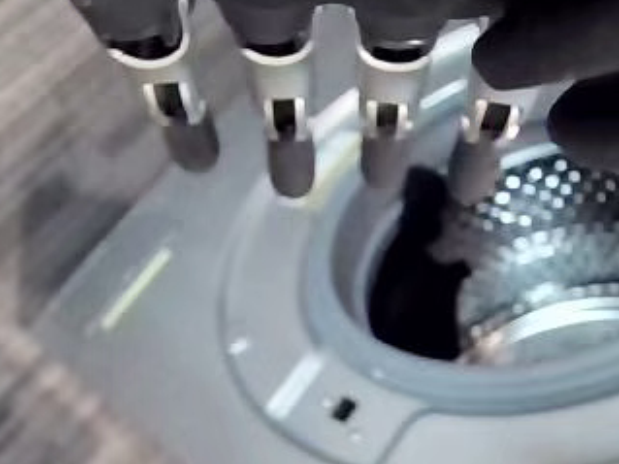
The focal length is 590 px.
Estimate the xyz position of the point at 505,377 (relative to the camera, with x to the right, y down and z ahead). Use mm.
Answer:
(109, 80, 311)

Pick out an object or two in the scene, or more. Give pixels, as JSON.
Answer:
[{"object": "open drum", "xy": [561, 243]}]

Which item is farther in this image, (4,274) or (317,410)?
(4,274)

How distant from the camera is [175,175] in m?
0.68

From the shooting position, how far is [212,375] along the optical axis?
0.43 m

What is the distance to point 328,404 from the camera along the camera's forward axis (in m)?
0.36

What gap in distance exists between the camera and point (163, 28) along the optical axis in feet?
0.35

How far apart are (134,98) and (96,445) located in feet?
1.36

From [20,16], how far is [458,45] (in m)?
0.42

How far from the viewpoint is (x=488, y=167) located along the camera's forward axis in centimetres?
12.5

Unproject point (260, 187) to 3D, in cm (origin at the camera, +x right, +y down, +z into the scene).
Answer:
(-4.5, -4.1, 57.8)

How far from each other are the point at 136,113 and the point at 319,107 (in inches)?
8.53

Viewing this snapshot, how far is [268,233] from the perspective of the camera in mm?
517

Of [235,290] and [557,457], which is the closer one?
[557,457]

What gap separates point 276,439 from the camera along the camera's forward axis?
0.35m

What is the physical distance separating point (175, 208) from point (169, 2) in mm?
543

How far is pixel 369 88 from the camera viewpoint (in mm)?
130

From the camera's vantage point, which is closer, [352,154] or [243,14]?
[243,14]
